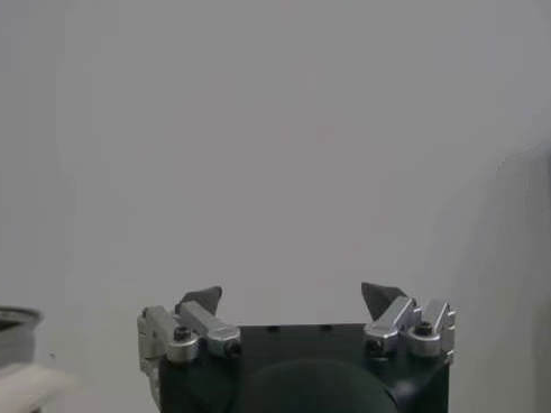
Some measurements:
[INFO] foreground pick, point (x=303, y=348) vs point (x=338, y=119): Point (x=303, y=348).
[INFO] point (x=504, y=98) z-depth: 596 millimetres.
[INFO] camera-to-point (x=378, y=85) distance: 590 millimetres.
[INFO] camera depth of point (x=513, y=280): 547 millimetres.
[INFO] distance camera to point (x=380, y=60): 596 millimetres.
